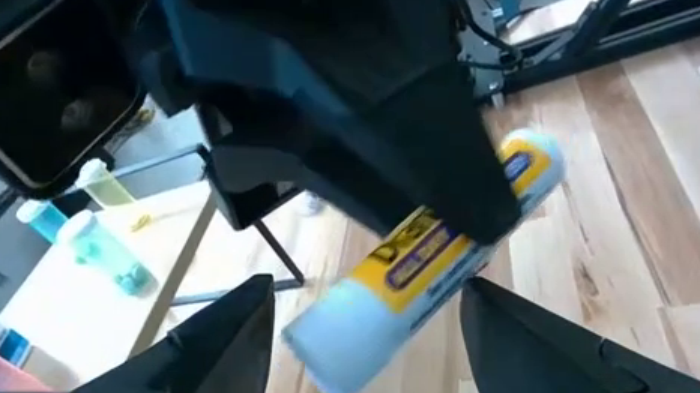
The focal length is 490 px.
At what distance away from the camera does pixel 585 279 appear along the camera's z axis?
1.174 ft

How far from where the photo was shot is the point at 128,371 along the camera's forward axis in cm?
6.2

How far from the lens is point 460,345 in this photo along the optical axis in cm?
36.3

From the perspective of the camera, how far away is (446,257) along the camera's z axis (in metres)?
0.106

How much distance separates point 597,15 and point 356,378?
1.694 feet

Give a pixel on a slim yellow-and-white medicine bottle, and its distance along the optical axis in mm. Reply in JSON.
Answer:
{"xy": [419, 266], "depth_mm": 103}

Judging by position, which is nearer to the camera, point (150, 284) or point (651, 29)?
point (150, 284)

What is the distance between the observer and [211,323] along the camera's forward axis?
3.07 inches

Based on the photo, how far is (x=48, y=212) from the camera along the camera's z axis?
0.382 meters

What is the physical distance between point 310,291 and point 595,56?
386 mm

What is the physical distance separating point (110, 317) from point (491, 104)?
0.446 metres

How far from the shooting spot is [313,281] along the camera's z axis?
1.590 feet

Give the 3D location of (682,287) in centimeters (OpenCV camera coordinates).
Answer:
(21.9, 6.0, 32.4)

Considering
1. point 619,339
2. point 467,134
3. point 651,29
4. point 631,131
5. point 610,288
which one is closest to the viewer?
point 467,134

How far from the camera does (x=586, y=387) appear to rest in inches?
2.48

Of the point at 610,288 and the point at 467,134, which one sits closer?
the point at 467,134

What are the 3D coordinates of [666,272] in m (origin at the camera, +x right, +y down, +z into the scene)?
(0.216, 0.052, 0.336)

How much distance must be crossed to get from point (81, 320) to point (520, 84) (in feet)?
1.614
